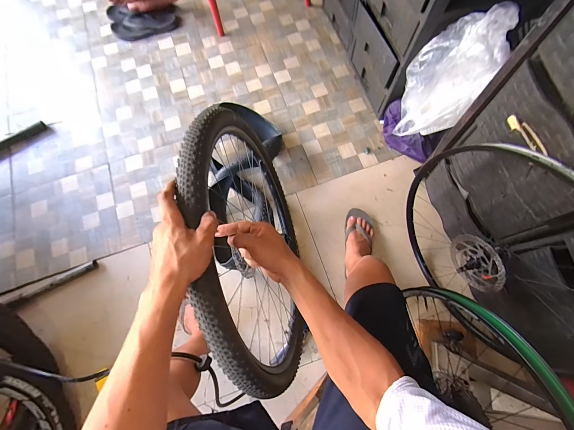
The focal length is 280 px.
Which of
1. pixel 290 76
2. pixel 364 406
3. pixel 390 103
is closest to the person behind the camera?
pixel 364 406

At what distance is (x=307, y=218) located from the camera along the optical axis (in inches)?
42.67

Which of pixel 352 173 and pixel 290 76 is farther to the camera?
pixel 290 76

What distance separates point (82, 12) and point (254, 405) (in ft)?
6.58

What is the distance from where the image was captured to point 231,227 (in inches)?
19.25

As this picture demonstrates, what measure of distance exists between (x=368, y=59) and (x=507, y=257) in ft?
2.91

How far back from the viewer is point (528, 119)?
0.53 meters

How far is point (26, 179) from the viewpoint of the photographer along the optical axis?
124.0 cm

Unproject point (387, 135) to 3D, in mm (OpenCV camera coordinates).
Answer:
(419, -332, 1135)

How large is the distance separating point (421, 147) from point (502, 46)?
41.1cm

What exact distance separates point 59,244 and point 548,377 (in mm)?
1494

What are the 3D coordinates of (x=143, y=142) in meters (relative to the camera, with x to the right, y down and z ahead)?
(-0.614, -0.314, 1.248)

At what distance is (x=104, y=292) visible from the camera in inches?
42.48

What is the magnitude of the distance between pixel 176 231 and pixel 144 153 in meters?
1.02

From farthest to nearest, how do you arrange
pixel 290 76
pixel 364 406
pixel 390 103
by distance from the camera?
pixel 290 76, pixel 390 103, pixel 364 406

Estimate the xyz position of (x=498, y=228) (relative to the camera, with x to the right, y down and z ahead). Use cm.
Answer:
(60.7, 3.9, 75.8)

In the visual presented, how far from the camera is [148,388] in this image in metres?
0.30

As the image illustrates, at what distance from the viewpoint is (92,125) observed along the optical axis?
1306 mm

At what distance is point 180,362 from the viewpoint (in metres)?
0.65

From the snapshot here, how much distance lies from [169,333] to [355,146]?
1026mm

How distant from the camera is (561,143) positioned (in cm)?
48.6

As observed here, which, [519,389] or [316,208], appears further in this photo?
[316,208]
